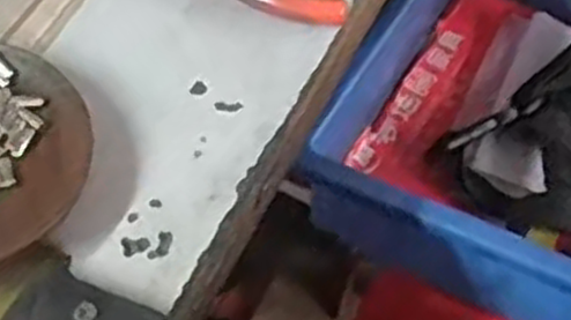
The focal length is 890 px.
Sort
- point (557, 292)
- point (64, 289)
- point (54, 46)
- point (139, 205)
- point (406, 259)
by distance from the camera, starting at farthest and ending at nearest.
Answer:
1. point (406, 259)
2. point (557, 292)
3. point (54, 46)
4. point (139, 205)
5. point (64, 289)

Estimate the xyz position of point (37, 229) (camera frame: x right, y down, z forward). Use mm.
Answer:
(-87, 24, 307)

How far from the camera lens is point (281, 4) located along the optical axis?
401 millimetres

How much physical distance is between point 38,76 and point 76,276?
3.54 inches

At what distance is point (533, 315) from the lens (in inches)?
19.10

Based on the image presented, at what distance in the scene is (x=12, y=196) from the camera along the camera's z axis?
12.56 inches

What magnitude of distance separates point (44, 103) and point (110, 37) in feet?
0.182

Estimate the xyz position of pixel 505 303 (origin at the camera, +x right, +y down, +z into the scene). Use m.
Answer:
(0.120, 0.078, 0.491)

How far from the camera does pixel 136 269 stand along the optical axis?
1.037ft

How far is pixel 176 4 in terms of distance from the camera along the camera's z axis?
16.11 inches

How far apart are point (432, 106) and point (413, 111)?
0.013 m

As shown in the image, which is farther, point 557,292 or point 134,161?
point 557,292

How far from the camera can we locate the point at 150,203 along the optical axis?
0.335 m

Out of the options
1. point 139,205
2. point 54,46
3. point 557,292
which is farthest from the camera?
point 557,292

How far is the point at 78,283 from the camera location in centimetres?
30.3

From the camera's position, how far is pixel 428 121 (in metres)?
0.596

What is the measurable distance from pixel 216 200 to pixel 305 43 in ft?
0.313

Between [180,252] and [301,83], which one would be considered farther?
[301,83]

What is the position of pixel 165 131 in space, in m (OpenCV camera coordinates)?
(-0.049, -0.012, 0.361)

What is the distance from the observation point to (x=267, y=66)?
1.270 ft

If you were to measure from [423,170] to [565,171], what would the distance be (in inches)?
3.46

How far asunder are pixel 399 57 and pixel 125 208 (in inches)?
11.71

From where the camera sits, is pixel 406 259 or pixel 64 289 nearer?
pixel 64 289
